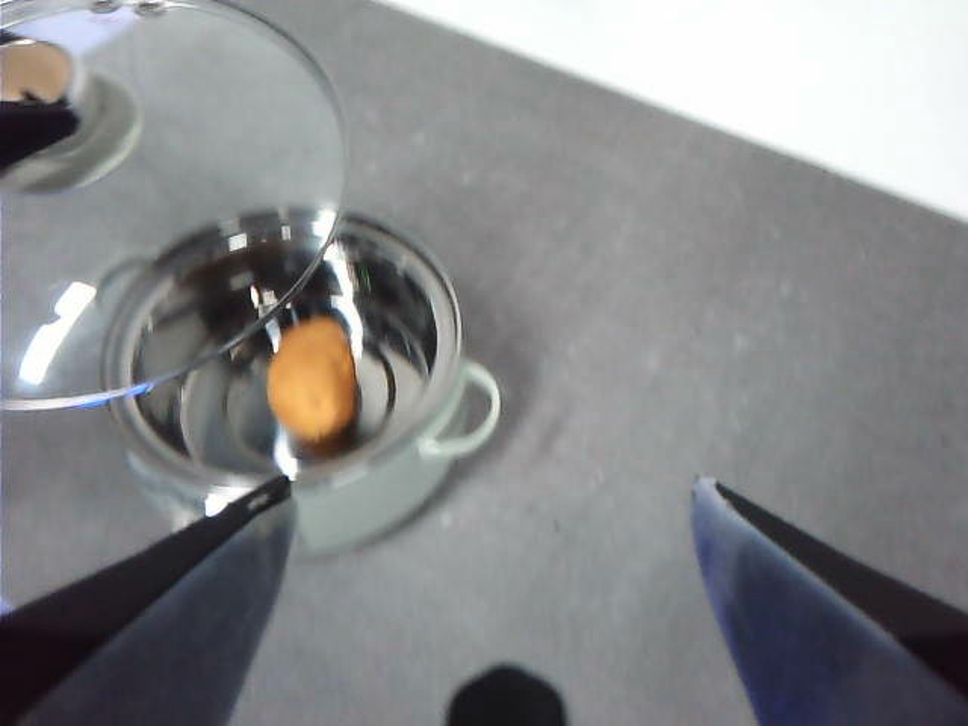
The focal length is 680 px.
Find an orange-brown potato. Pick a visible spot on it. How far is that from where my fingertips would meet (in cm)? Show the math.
Where the fingertips would meet: at (495, 492), depth: about 13.4 cm
Orange-brown potato: at (310, 378), depth: about 47.5 cm
Ahead = object depth - fingertip depth = 47.5 - 13.4 = 34.1 cm
Right of the fingertips: about -12.9 cm
Down from the fingertips: about -1.3 cm
Distance = sqrt(ahead^2 + right^2 + down^2) = sqrt(34.1^2 + (-12.9)^2 + (-1.3)^2) = 36.5 cm
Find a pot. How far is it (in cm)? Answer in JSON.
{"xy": [378, 484], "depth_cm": 43.7}
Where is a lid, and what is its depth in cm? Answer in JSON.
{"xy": [152, 197], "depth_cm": 70.1}
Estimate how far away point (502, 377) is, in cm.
60.7
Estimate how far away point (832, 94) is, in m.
0.707
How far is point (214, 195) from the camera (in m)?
0.705
